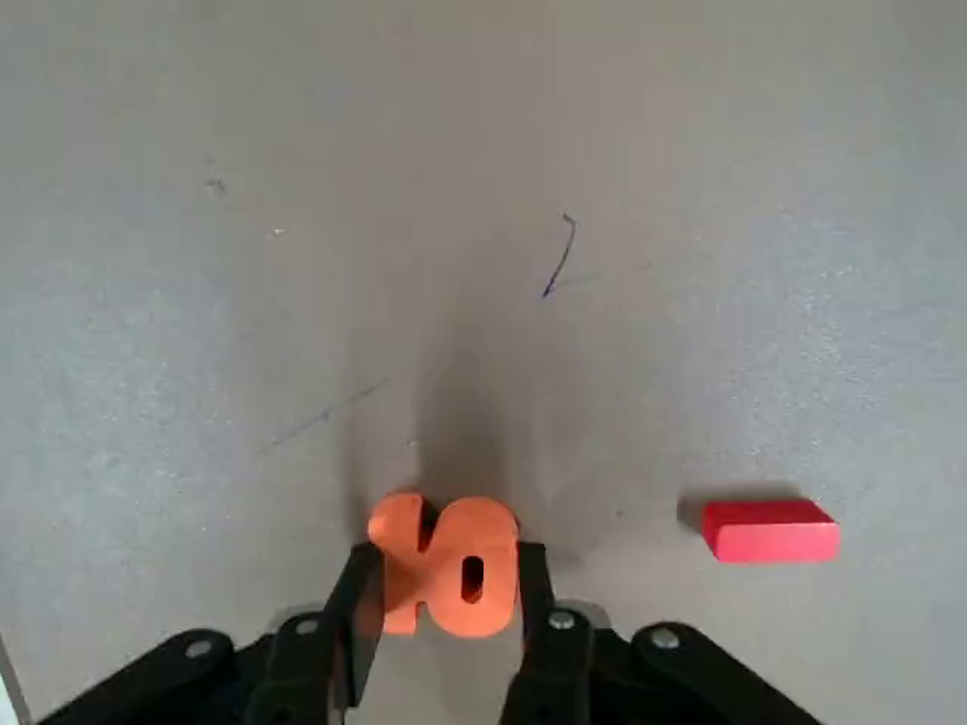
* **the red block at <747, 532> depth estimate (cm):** 15
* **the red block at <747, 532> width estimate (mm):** 16
